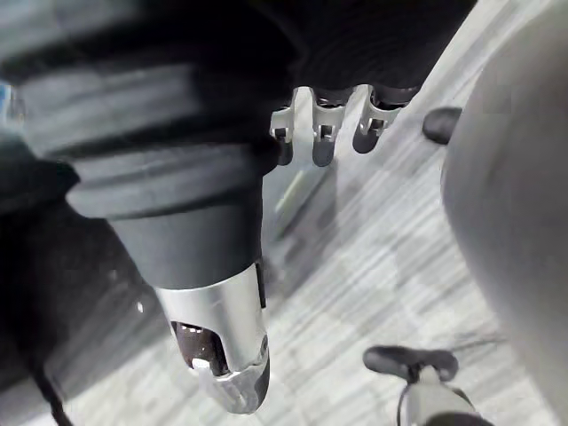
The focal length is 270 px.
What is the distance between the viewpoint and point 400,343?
0.612 meters

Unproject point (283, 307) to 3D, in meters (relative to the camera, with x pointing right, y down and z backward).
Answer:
(0.019, 0.229, -0.727)

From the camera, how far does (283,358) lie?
74.0 cm

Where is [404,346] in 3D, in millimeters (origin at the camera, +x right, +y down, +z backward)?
(289, 281, -611)

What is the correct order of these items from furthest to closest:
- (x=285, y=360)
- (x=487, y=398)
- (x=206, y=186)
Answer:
(x=285, y=360) → (x=487, y=398) → (x=206, y=186)

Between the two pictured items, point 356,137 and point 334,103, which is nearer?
point 334,103

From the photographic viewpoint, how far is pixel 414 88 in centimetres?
10.5

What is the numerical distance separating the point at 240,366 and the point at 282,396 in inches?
31.46

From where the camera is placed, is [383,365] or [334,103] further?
[383,365]

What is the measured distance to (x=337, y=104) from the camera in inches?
5.40

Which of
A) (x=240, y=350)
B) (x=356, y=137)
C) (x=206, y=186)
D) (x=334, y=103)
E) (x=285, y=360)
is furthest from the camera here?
(x=285, y=360)

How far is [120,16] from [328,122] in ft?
0.431

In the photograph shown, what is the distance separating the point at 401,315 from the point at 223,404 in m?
0.612

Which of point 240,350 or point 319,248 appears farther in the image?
point 319,248

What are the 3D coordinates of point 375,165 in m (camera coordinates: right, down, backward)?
(0.221, -0.127, -0.602)

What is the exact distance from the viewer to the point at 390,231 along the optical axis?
602 mm

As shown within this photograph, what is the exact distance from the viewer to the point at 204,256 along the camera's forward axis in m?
0.059

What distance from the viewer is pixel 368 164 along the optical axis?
0.605 m

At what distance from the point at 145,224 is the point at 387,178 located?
24.03 inches

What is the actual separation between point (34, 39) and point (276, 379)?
854 millimetres

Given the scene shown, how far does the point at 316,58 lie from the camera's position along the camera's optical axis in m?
0.069

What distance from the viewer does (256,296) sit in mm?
73
